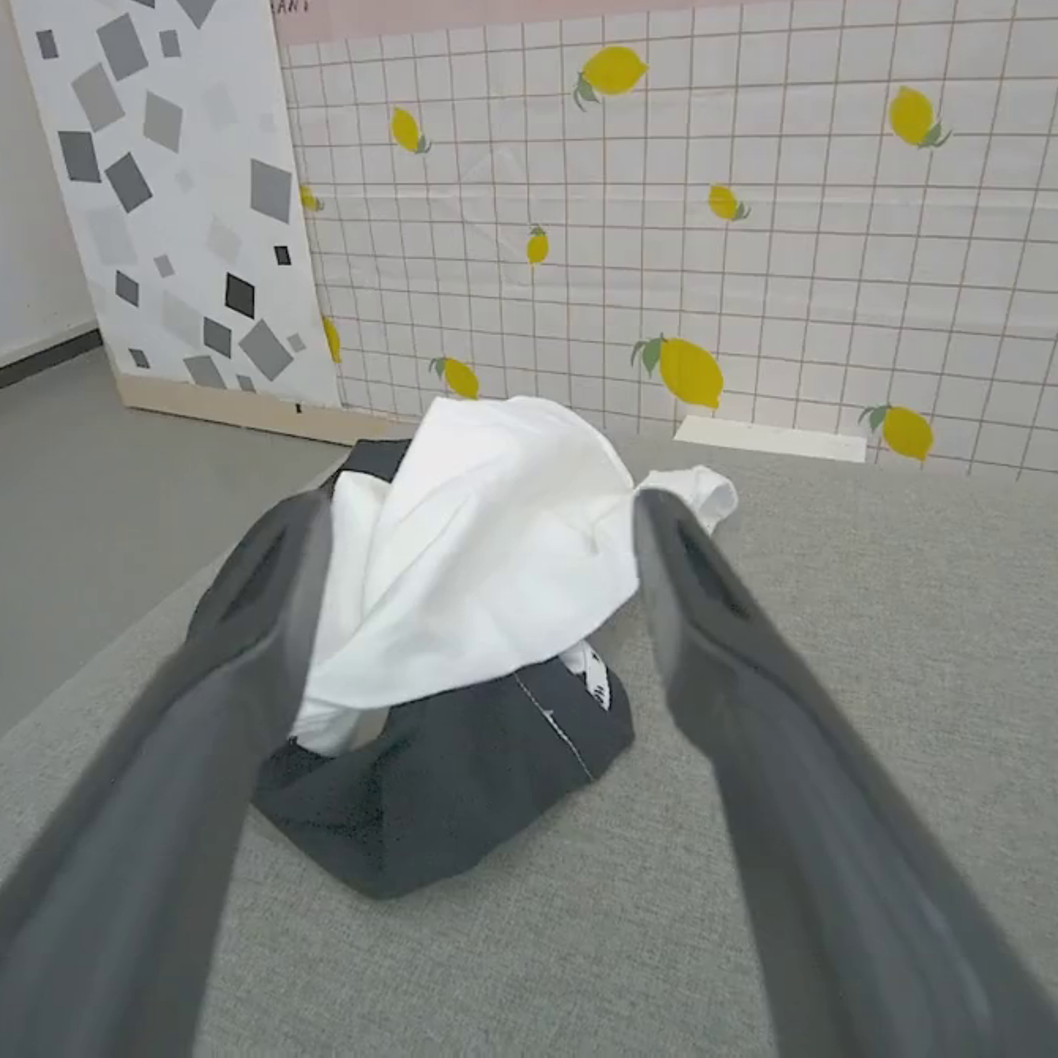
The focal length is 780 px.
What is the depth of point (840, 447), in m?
0.942
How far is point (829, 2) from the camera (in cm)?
77.3
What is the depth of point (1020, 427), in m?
0.866
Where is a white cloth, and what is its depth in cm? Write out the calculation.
Location: (480, 550)
Edges: (401, 466), (493, 677)
Apparent size = sqrt((493 - 401)^2 + (677 - 466)^2) = 230 px
Actual size: about 8.8 cm
Depth = focal length * actual size / apparent size = 780 * 8.8 / 230 = 29.8 cm
